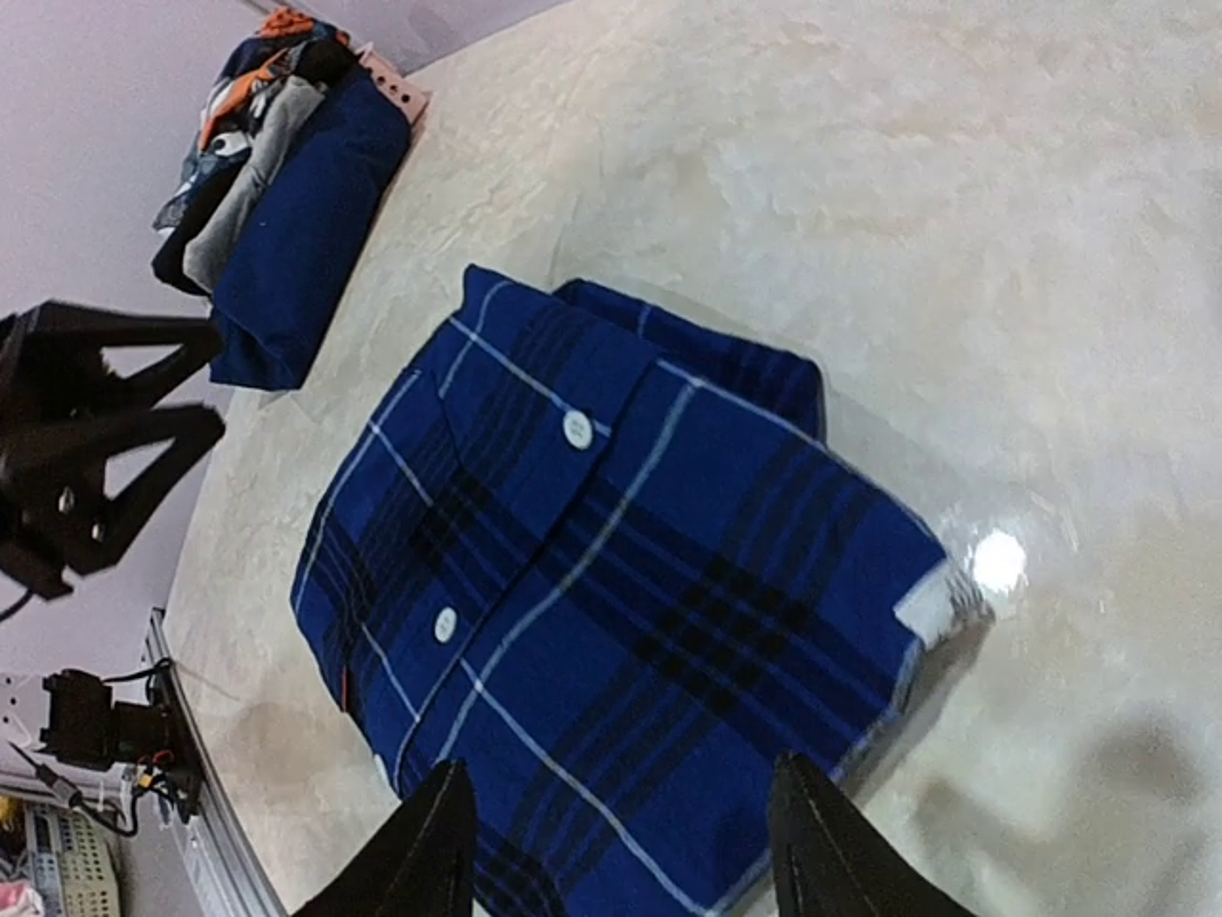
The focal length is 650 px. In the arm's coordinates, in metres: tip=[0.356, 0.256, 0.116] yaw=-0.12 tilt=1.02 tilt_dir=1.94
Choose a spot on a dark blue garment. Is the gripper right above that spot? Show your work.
Dark blue garment: at (596, 574)
Spot straight below the gripper: (846, 748)
Gap right in the picture ~ -0.061 m
Gap up in the picture ~ 0.058 m
Picture right, in the arm's axes = (cos(yaw), sin(yaw)) = (cos(-0.12), sin(-0.12)) = (0.993, -0.120)
Picture up, in the arm's axes = (-sin(yaw), cos(yaw)) = (0.120, 0.993)
Move = gap right * picture right + gap up * picture up = -0.061 * (0.993, -0.120) + 0.058 * (0.120, 0.993) = (-0.054, 0.065) m
Goal = tip + move = (0.356, 0.256) + (-0.054, 0.065) = (0.302, 0.321) m
Length of the move = sqrt((-0.054)**2 + 0.065**2) = 0.085 m
Lined up (within 0.02 m)? 0.085 >= 0.02, so no
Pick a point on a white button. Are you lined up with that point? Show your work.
White button: at (579, 430)
Spot straight below the gripper: (846, 748)
Gap right in the picture ~ -0.065 m
Gap up in the picture ~ 0.108 m
Picture right, in the arm's axes = (cos(yaw), sin(yaw)) = (cos(-0.12), sin(-0.12)) = (0.993, -0.120)
Picture up, in the arm's axes = (-sin(yaw), cos(yaw)) = (0.120, 0.993)
Move = gap right * picture right + gap up * picture up = -0.065 * (0.993, -0.120) + 0.108 * (0.120, 0.993) = (-0.052, 0.115) m
Goal = tip + move = (0.356, 0.256) + (-0.052, 0.115) = (0.304, 0.371) m
Length of the move = sqrt((-0.052)**2 + 0.115**2) = 0.126 m
Lined up (within 0.02 m)? 0.126 >= 0.02, so no
